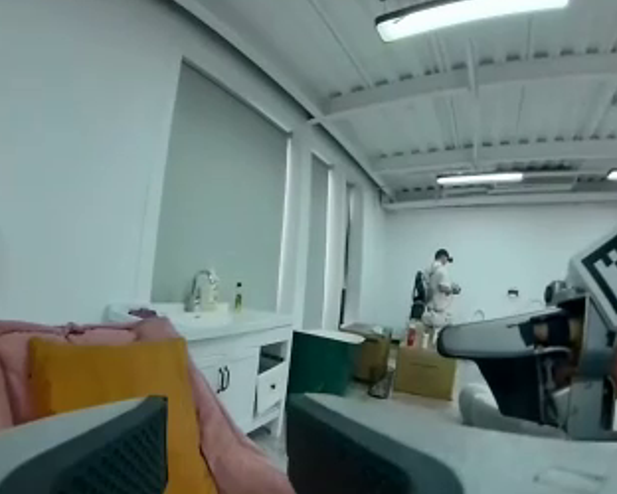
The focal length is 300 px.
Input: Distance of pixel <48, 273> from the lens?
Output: 3 ft
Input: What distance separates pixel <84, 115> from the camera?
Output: 4 ft
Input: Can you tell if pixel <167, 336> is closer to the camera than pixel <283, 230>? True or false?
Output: true
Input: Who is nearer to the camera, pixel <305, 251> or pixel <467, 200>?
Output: pixel <305, 251>
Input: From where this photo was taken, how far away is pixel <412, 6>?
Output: 5 ft
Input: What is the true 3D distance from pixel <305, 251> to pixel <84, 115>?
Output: 8 ft
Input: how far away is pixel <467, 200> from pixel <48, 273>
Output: 18 ft
